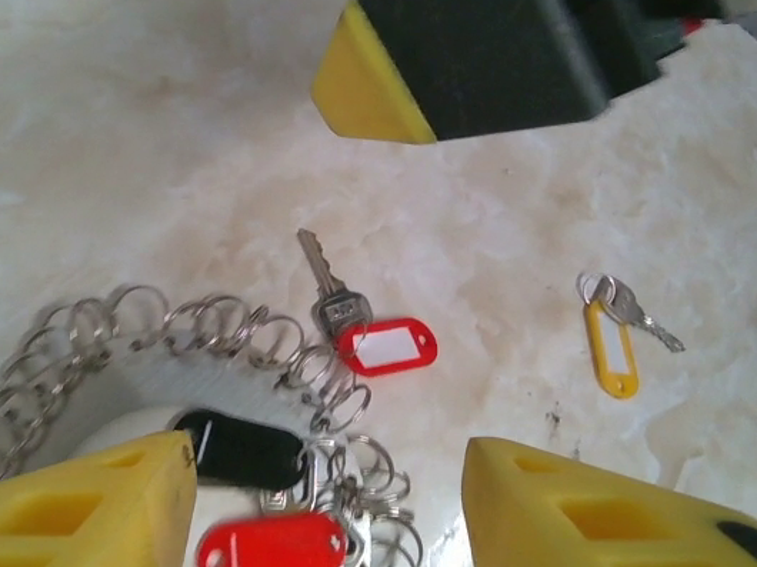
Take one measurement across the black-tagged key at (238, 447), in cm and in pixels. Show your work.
Actual span ≈ 2.2 cm
Edge pixels: (234, 485), (241, 420)
Span in the image = sqrt((241 - 234)^2 + (485 - 420)^2) = 65 px
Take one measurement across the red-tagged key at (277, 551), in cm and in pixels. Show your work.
Actual span ≈ 5.1 cm
Edge pixels: (196, 561), (348, 544)
Span in the image = sqrt((348 - 196)^2 + (561 - 544)^2) = 153 px
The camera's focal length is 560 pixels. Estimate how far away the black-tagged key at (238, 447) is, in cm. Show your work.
Depth = focal length * actual span / span in the image = 560 * 2.2 / 65 = 19.0 cm
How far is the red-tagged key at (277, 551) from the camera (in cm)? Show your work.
Depth = focal length * actual span / span in the image = 560 * 5.1 / 153 = 18.7 cm
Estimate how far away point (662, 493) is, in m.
0.071
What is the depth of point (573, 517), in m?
0.073
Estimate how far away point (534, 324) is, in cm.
26.2
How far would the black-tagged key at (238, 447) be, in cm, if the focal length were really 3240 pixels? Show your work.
Depth = focal length * actual span / span in the image = 3240 * 2.2 / 65 = 109.7 cm
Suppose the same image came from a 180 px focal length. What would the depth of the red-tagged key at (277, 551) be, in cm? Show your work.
Depth = focal length * actual span / span in the image = 180 * 5.1 / 153 = 6.0 cm
